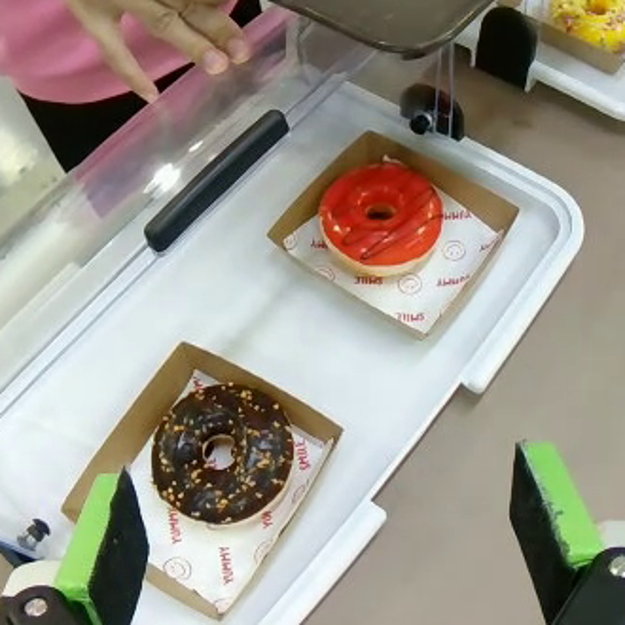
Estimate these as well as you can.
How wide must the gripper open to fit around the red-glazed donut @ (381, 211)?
9.0 centimetres
